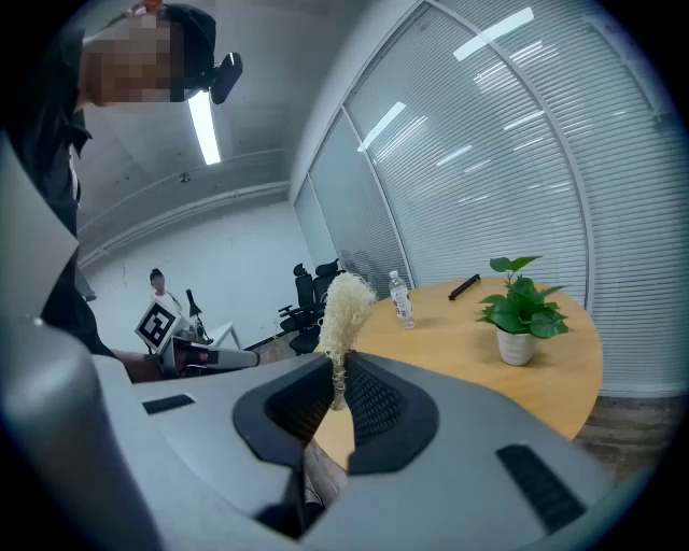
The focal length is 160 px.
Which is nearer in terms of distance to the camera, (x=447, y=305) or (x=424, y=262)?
(x=447, y=305)

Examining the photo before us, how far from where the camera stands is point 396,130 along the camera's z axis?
2.754 ft

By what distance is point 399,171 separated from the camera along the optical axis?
966 millimetres

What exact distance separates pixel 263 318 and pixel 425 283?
2.80 metres

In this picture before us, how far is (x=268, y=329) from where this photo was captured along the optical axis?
2.81 m

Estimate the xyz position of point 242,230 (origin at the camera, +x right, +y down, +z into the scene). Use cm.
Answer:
(-192.7, -79.0, 276.6)

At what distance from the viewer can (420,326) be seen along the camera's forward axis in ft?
1.86

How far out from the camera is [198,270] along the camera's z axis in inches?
93.31

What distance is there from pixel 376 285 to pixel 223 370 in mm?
1590

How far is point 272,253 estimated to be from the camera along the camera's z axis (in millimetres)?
2958

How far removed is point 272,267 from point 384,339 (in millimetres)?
2816

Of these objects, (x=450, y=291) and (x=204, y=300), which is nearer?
(x=450, y=291)

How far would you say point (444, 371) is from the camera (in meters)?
0.33

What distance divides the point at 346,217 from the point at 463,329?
1.54m

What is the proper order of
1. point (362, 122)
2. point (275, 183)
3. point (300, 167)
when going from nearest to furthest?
point (362, 122) < point (300, 167) < point (275, 183)

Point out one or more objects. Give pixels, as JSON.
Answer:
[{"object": "pale yellow fluffy scrubber", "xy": [345, 312]}]

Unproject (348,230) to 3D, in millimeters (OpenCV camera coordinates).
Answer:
(49, -460, 1771)

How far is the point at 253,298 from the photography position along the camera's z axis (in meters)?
2.75
